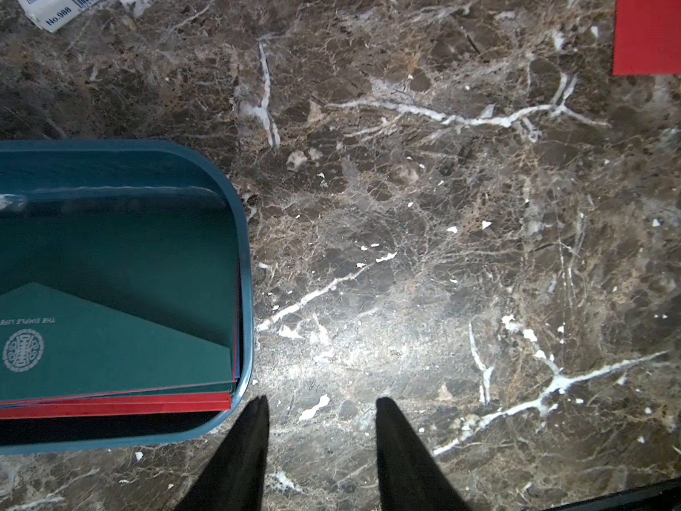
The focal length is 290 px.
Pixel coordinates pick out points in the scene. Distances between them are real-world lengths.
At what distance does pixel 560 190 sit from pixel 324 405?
0.260 metres

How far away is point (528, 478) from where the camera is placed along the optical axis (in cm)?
28.2

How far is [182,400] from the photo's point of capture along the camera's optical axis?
15.8 centimetres

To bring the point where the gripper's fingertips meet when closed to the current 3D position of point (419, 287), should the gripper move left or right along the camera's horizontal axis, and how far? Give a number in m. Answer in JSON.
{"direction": "right", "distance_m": 0.073}

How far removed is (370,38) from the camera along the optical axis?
8.58 inches

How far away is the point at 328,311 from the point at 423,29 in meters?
0.220

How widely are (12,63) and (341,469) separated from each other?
39.4cm

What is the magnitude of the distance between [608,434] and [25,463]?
0.507 metres

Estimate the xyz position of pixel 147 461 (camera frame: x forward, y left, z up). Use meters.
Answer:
(0.232, 0.163, -0.163)

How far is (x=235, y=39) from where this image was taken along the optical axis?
8.03 inches

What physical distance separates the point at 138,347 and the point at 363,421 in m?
0.188

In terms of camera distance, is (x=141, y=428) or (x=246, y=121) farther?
(x=246, y=121)

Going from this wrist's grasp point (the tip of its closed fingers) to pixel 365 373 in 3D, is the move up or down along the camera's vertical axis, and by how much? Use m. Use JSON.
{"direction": "down", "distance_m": 0.045}

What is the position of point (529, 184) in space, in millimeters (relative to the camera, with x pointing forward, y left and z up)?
(250, -154, 56)

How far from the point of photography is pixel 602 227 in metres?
0.263

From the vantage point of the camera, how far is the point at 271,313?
23.2 centimetres

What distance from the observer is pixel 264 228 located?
223mm

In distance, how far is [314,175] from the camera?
22.4 centimetres

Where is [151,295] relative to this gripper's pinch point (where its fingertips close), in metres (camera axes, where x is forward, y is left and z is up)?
(0.068, 0.106, 0.025)

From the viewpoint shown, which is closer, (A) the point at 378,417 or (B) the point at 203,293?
(A) the point at 378,417

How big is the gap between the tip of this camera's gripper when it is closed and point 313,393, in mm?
162

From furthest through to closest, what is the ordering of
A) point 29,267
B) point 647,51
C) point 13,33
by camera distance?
1. point 647,51
2. point 13,33
3. point 29,267

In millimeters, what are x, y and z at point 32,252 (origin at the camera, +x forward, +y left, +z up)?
(166, 197, 2)

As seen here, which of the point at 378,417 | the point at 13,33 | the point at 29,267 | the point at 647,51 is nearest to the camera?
the point at 378,417

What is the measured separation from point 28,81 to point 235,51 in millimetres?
153

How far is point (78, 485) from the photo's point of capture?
226 millimetres

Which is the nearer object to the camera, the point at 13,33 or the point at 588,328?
the point at 13,33
